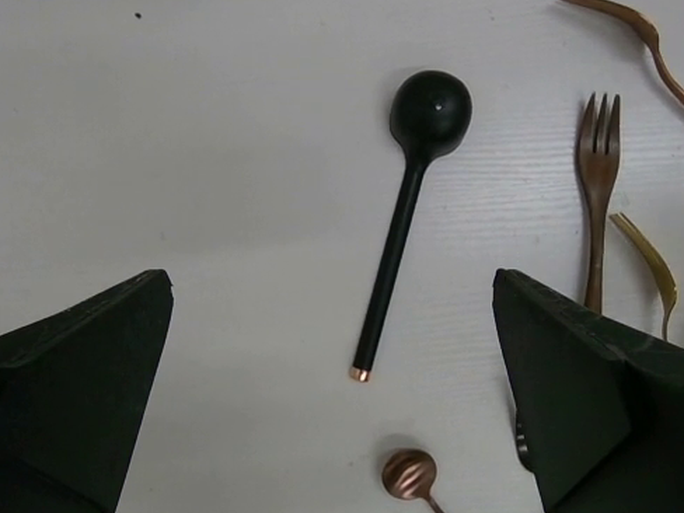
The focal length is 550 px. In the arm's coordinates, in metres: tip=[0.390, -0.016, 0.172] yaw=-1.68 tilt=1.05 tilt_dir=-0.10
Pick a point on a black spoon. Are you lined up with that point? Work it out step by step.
Black spoon: pixel (433, 105)
Spot straight below the gripper: (346, 296)
Gap right in the picture ≈ 0.049 m
Gap up in the picture ≈ 0.099 m
Picture right, in the arm's axes = (cos(yaw), sin(yaw)) = (cos(-1.68), sin(-1.68)) = (-0.109, -0.994)
Picture up, in the arm's axes = (-sin(yaw), cos(yaw)) = (0.994, -0.109)
Move = gap right × picture right + gap up × picture up = 0.049 × (-0.109, -0.994) + 0.099 × (0.994, -0.109) = (0.093, -0.059) m
Target = tip + move = (0.390, -0.016) + (0.093, -0.059) = (0.483, -0.075) m
Distance to move = √(0.093² + (-0.059)²) = 0.110 m
Lined up (within 0.02 m)? 0.110 ≥ 0.02, so no
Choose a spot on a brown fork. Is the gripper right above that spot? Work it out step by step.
Brown fork: pixel (599, 133)
Spot straight below the gripper: (346, 296)
Gap right in the picture ≈ 0.145 m
Gap up in the picture ≈ 0.089 m
Picture right, in the arm's axes = (cos(yaw), sin(yaw)) = (cos(-1.68), sin(-1.68)) = (-0.109, -0.994)
Picture up, in the arm's axes = (-sin(yaw), cos(yaw)) = (0.994, -0.109)
Move = gap right × picture right + gap up × picture up = 0.145 × (-0.109, -0.994) + 0.089 × (0.994, -0.109) = (0.073, -0.154) m
Target = tip + move = (0.390, -0.016) + (0.073, -0.154) = (0.463, -0.170) m
Distance to move = √(0.073² + (-0.154)²) = 0.170 m
Lined up (within 0.02 m)? 0.170 ≥ 0.02, so no
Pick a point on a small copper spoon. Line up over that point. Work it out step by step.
Small copper spoon: pixel (408, 473)
Spot straight below the gripper: (346, 296)
Gap right in the picture ≈ 0.032 m
Gap up in the picture ≈ -0.092 m
Picture right, in the arm's axes = (cos(yaw), sin(yaw)) = (cos(-1.68), sin(-1.68)) = (-0.109, -0.994)
Picture up, in the arm's axes = (-sin(yaw), cos(yaw)) = (0.994, -0.109)
Move = gap right × picture right + gap up × picture up = 0.032 × (-0.109, -0.994) + (-0.092) × (0.994, -0.109) = (-0.095, -0.022) m
Target = tip + move = (0.390, -0.016) + (-0.095, -0.022) = (0.295, -0.038) m
Distance to move = √((-0.095)² + (-0.022)²) = 0.098 m
Already lined up (within 0.02 m)? 0.098 ≥ 0.02, so no
